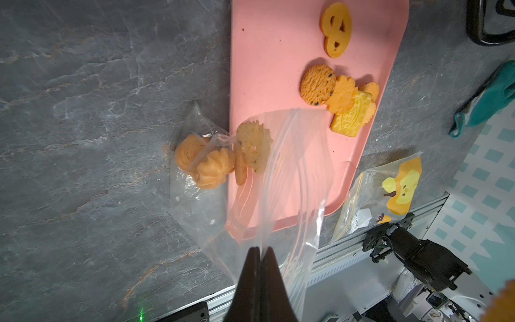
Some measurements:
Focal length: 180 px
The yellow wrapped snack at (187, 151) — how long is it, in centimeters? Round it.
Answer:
3 cm end to end.
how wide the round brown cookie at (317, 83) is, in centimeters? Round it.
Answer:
Roughly 4 cm.
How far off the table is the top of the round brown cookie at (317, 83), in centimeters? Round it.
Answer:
It reaches 2 cm.
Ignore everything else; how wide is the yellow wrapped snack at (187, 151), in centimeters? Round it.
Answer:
Around 2 cm across.
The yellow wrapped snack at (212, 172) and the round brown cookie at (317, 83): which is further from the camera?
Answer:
The round brown cookie is the more distant one.
